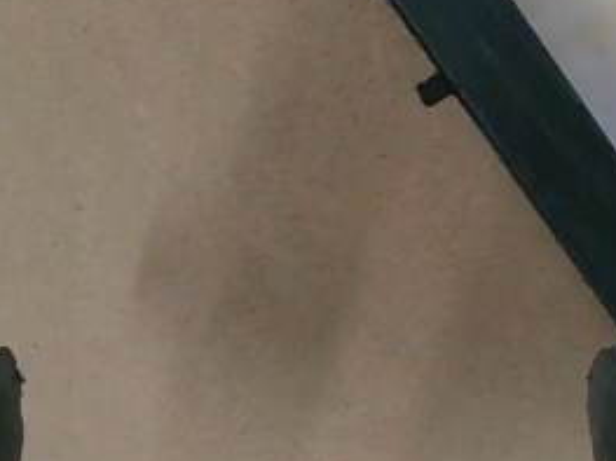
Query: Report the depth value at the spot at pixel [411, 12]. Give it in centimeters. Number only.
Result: 16.2
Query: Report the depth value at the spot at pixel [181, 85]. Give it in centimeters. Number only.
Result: 17.7
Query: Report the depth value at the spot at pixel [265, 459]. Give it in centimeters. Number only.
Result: 19.1
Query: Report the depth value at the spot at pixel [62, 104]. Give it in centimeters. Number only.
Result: 18.2
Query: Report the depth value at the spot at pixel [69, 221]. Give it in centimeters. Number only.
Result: 18.7
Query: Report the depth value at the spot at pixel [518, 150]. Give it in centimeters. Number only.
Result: 16.4
